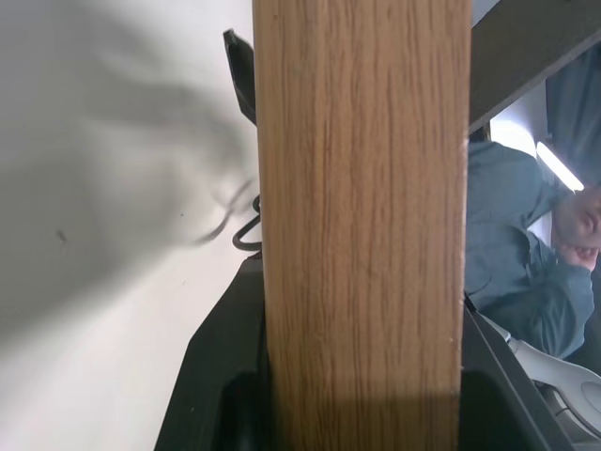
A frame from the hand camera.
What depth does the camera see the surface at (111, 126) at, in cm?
14.9 centimeters
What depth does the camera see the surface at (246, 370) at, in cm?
5.7 centimeters
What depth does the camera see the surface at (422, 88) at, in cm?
5.3 centimeters
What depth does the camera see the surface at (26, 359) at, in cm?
10.2 centimeters
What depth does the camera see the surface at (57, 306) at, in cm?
11.4 centimeters
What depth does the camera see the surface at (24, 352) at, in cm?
10.2 centimeters
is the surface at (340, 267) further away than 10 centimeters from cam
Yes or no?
no
